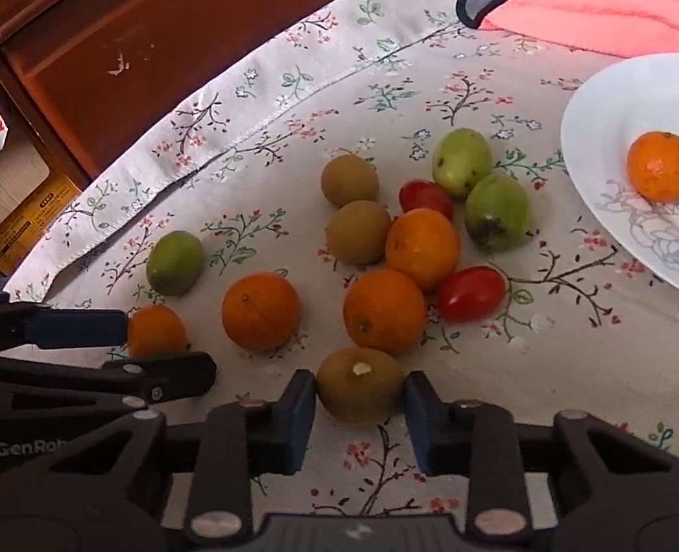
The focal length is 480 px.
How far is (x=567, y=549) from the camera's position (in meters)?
0.048

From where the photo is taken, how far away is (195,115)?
32.3 cm

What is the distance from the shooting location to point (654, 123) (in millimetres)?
211

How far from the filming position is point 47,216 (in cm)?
44.4

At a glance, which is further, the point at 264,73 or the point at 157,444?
the point at 264,73

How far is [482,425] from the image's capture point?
0.088 meters

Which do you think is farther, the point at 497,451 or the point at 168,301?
the point at 168,301

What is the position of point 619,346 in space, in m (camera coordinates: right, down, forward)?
(0.103, 0.026, 0.155)

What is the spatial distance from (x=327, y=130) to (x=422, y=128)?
6.1 cm

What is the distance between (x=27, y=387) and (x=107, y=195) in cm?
21.7

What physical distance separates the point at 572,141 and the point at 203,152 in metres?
0.235

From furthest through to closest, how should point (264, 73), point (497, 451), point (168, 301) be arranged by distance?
point (264, 73) → point (168, 301) → point (497, 451)

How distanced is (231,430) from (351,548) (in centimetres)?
3.8

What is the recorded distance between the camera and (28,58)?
0.249 meters

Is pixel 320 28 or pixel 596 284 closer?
pixel 596 284

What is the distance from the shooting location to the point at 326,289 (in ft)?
0.708

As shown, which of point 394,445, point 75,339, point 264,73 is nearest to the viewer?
point 394,445

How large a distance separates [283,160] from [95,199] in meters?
0.136

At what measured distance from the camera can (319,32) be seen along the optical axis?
1.099 ft

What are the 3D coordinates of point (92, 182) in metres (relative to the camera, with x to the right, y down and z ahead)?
(-0.193, -0.072, 0.338)

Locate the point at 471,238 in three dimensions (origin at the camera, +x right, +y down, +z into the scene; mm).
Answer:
(58, -16, 206)

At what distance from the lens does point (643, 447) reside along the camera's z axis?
0.068 m

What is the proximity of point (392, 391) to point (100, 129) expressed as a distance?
292mm
